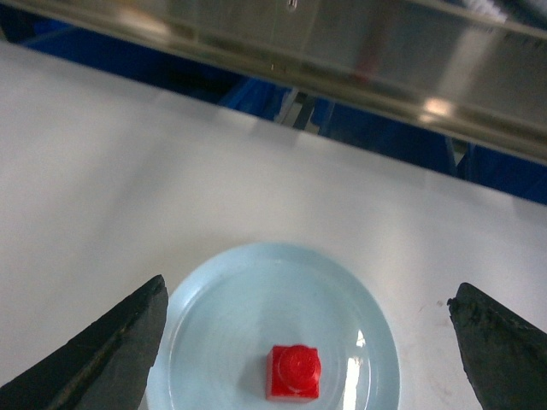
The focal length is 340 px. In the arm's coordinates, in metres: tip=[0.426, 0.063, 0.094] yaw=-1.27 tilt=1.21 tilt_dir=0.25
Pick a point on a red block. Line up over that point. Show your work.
Red block: at (294, 371)
Where the gripper would land: (258, 402)
Offset right in the picture: about 0.016 m
Offset up in the picture: about 0.008 m
Picture right, in the arm's axes = (cos(yaw), sin(yaw)) = (cos(-1.27), sin(-1.27)) = (0.296, -0.955)
Picture up, in the arm's axes = (-sin(yaw), cos(yaw)) = (0.955, 0.296)
Move = offset right * picture right + offset up * picture up = 0.016 * (0.296, -0.955) + 0.008 * (0.955, 0.296) = (0.012, -0.013) m
New position = tip + move = (0.426, 0.063) + (0.012, -0.013) = (0.438, 0.050) m
Length of the move = sqrt(0.012^2 + (-0.013)^2) = 0.018 m
Lined up already (within 0.02 m)? 0.018 < 0.02, so yes
